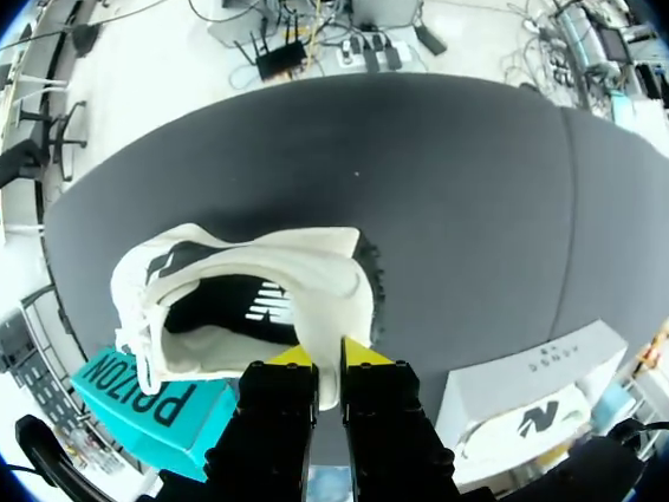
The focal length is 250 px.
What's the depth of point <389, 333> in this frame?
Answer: Around 29.6 cm.
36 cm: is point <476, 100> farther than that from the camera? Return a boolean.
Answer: False
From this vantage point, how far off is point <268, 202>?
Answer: Around 26.5 cm.
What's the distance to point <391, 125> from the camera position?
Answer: Around 23.2 cm.
